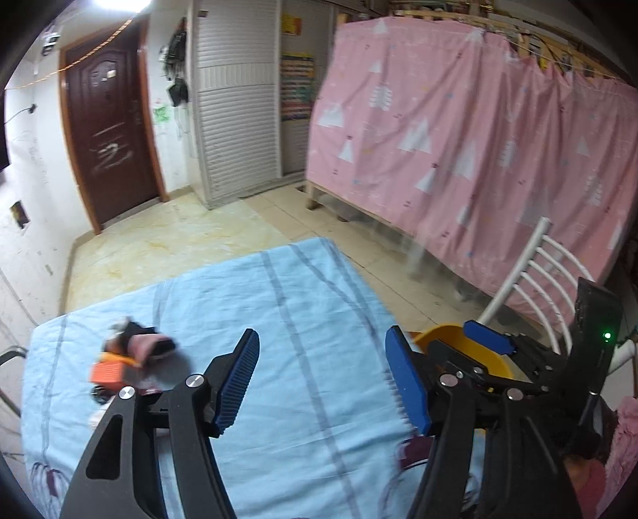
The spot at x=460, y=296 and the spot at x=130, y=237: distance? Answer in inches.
99.2 inches
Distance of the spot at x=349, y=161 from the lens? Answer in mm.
1431 millimeters
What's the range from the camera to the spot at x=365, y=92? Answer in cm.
117.2 centimeters
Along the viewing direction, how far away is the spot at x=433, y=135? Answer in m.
1.027 meters
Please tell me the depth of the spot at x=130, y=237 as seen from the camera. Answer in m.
1.635 meters
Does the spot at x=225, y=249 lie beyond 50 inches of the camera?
yep
